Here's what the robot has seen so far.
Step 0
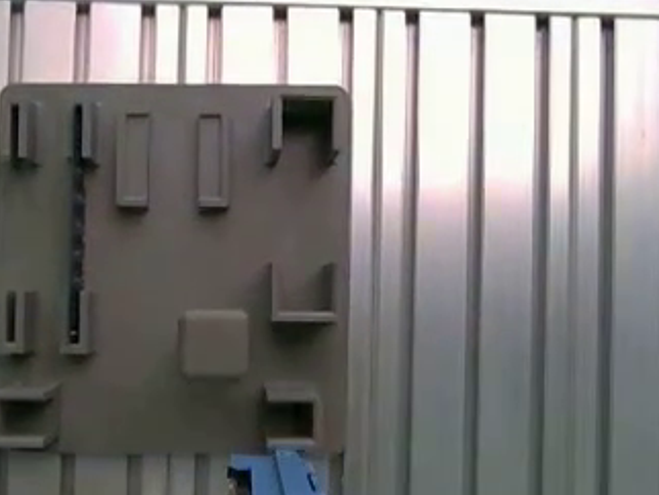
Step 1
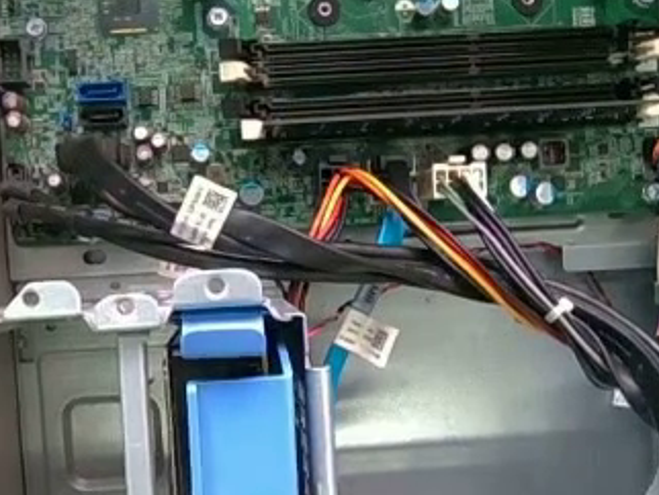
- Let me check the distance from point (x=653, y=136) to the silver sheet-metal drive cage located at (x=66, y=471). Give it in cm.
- ~26 cm
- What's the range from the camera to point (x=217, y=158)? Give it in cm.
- ~29 cm
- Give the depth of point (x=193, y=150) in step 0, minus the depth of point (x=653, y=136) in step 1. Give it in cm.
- 15 cm
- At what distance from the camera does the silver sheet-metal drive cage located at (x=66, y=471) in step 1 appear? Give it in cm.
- ~30 cm
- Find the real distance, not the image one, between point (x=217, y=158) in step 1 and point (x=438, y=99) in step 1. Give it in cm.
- ~8 cm
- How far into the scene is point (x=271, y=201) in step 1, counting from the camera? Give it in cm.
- ~30 cm
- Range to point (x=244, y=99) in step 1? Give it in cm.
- ~29 cm
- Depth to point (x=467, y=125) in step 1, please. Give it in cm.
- ~30 cm
